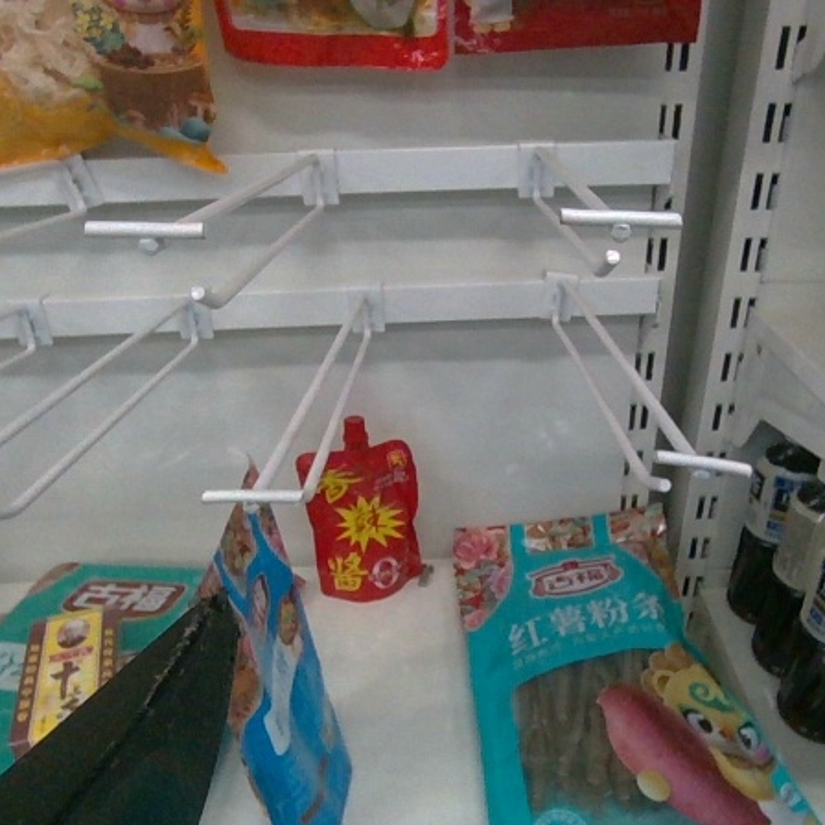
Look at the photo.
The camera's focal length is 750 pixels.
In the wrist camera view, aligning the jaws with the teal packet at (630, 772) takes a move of 3.7 inches right and 13.0 inches down.
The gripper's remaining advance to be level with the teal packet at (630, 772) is 8.7 inches.
